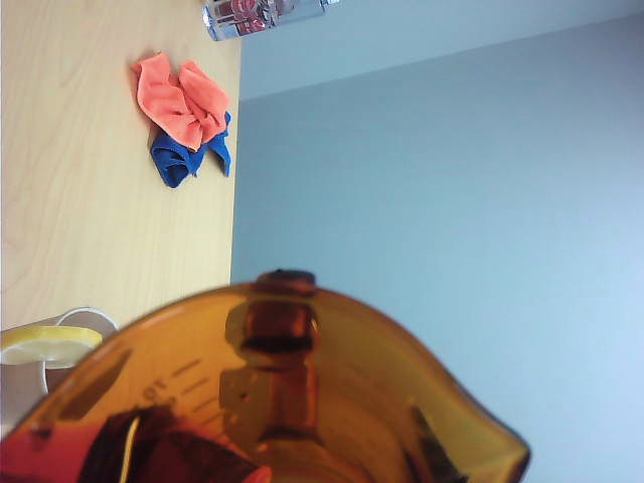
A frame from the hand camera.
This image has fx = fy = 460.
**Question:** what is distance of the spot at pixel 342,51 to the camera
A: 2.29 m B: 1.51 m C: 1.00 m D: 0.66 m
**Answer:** A

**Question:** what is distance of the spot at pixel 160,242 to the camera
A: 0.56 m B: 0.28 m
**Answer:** A

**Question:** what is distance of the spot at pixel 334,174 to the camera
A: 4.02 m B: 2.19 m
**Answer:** B

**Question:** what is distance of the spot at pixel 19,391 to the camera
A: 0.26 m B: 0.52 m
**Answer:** A

